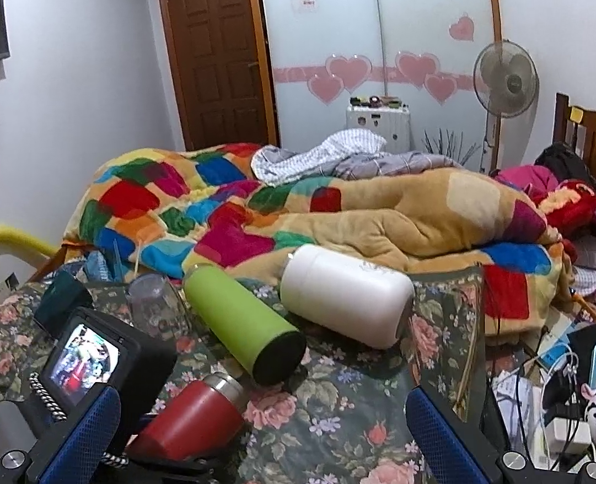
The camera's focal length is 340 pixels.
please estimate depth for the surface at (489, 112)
Around 1.55 metres.
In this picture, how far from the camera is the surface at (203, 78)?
Its depth is about 2.62 metres.
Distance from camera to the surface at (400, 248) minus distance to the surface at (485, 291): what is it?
The surface at (400, 248) is farther by 0.15 metres.
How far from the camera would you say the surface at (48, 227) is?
Depth: 1.41 metres.
